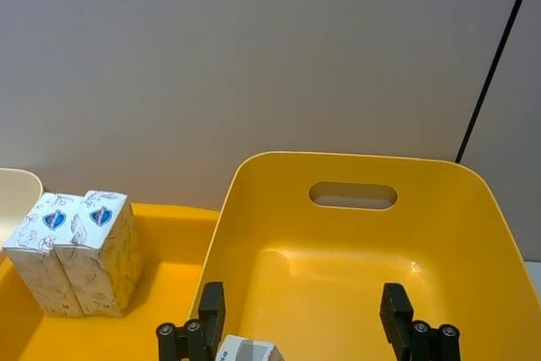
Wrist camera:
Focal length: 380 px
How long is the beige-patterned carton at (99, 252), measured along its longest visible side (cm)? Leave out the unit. 11.0
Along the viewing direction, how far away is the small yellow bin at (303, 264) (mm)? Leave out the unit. 390
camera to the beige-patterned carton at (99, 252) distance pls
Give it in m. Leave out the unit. 0.276
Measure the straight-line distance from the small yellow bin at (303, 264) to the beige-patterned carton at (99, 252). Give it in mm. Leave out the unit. 194
